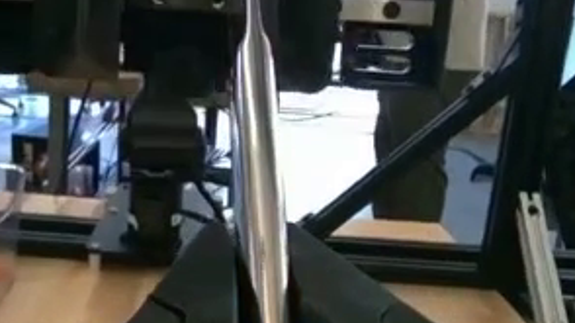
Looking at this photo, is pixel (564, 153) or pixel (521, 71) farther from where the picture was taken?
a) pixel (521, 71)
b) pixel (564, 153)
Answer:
b
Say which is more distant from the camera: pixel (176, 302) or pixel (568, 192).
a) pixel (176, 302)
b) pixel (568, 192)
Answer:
b
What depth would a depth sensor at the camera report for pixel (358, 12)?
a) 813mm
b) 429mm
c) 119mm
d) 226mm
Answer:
d
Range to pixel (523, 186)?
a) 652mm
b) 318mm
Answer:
a
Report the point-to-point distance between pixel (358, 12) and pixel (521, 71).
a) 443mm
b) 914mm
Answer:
a
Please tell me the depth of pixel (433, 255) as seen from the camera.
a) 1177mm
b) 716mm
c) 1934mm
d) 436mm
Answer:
b
